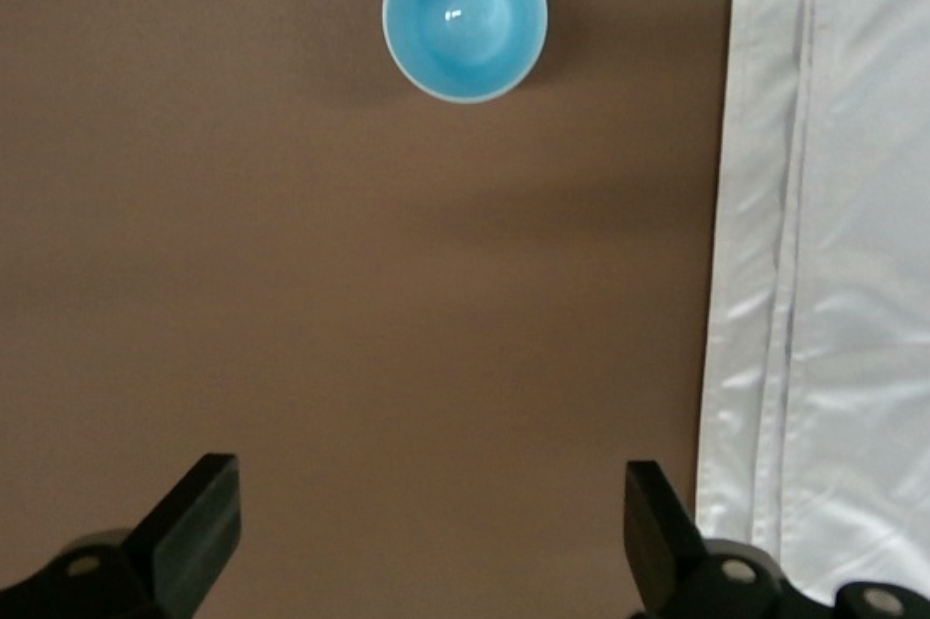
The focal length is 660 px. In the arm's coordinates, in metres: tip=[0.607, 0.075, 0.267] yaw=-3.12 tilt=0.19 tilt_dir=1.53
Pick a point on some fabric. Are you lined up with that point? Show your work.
Fabric: at (856, 437)
Going straight down, the gripper lands at: (461, 225)
Error right in the image ≈ 0.275 m
Error up in the image ≈ -0.163 m
Image right, in the arm's axes = (cos(yaw), sin(yaw)) = (cos(-3.12), sin(-3.12)) = (-1.000, -0.022)
Image up, in the arm's axes = (-sin(yaw), cos(yaw)) = (0.022, -1.000)
Move = error right × image right + error up × image up = 0.275 × (-1.000, -0.022) + (-0.163) × (0.022, -1.000) = (-0.279, 0.157) m
Target = tip + move = (0.607, 0.075) + (-0.279, 0.157) = (0.328, 0.232) m
Length of the move = √((-0.279)² + 0.157²) = 0.320 m
Lined up (within 0.02 m)? 0.320 ≥ 0.02, so no
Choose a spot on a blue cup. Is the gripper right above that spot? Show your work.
Blue cup: at (463, 4)
Going straight down, the gripper lands at: (461, 225)
Error right in the image ≈ 0.005 m
Error up in the image ≈ 0.131 m
Image right, in the arm's axes = (cos(yaw), sin(yaw)) = (cos(-3.12), sin(-3.12)) = (-1.000, -0.022)
Image up, in the arm's axes = (-sin(yaw), cos(yaw)) = (0.022, -1.000)
Move = error right × image right + error up × image up = 0.005 × (-1.000, -0.022) + 0.131 × (0.022, -1.000) = (-0.002, -0.131) m
Target = tip + move = (0.607, 0.075) + (-0.002, -0.131) = (0.605, -0.056) m
Length of the move = √((-0.002)² + (-0.131)²) = 0.131 m
Lined up (within 0.02 m)? 0.131 ≥ 0.02, so no
